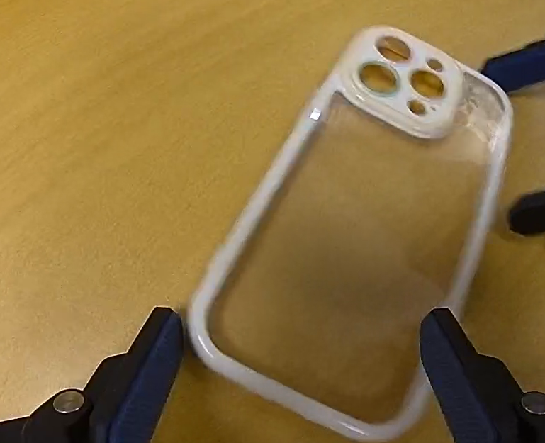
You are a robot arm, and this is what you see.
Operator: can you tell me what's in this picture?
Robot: a clear phone case with a white border lies on a tan wood-look surface, with dark gripper fingers at the edges of the view.
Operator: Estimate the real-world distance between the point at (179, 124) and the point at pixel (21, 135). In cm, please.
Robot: ~7 centimetres.
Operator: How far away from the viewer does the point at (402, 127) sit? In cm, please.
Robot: ~17 centimetres.
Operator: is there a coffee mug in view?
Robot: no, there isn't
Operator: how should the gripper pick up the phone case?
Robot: gently, by its side edges
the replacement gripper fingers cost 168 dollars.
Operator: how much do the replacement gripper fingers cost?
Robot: they cost 168 dollars.
